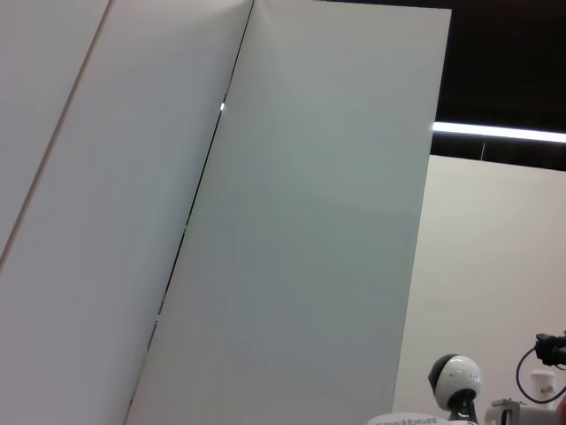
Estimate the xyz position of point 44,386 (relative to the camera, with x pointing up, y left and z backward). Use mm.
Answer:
(-197, 266, -623)

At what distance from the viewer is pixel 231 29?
103.4 cm

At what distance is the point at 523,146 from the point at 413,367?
2.191 m

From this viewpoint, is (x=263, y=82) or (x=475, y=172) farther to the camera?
(x=475, y=172)

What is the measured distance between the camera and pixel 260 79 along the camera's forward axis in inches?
41.01

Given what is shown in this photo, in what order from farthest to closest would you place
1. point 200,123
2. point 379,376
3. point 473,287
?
point 473,287 > point 200,123 > point 379,376

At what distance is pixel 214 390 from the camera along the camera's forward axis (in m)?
0.838

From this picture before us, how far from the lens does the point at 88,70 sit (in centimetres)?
62.1

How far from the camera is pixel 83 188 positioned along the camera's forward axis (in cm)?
63.8

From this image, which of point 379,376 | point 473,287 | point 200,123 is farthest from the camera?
point 473,287

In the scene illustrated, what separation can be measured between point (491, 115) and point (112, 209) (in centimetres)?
369.7

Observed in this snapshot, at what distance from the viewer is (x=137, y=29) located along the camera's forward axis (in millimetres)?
708

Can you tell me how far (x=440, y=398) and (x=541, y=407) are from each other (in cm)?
34.4

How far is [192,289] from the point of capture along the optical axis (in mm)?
904

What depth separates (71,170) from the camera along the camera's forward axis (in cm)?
61.1

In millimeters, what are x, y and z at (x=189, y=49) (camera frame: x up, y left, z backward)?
(264, 139, -862)

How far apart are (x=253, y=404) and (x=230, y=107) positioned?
53.8cm

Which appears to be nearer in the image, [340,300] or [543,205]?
[340,300]

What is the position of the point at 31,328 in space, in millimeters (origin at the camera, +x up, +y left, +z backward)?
(-122, 264, -584)

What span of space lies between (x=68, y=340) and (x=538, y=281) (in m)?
2.701

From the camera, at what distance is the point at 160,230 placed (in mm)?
853

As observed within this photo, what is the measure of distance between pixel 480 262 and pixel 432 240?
0.272 m

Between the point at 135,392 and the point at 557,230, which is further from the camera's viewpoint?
the point at 557,230
